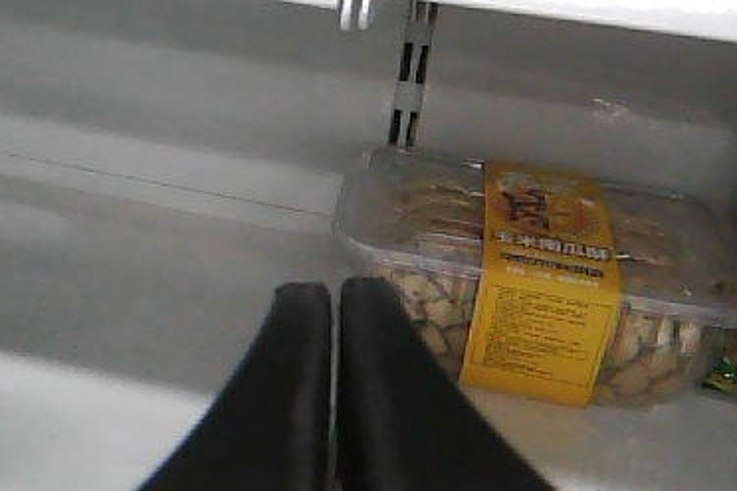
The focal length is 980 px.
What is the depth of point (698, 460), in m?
0.54
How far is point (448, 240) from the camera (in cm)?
55.1
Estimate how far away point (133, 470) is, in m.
0.48
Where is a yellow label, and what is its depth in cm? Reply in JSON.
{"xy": [549, 282], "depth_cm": 51.9}
